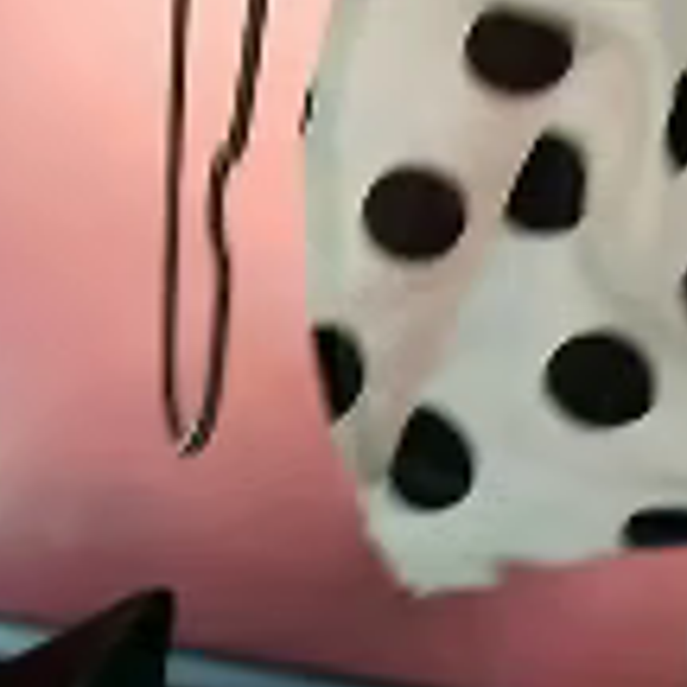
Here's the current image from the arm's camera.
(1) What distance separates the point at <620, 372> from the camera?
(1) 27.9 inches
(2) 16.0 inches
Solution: (2)
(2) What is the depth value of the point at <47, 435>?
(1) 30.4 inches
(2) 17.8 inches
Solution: (2)
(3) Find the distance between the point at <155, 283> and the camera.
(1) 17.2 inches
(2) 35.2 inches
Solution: (1)
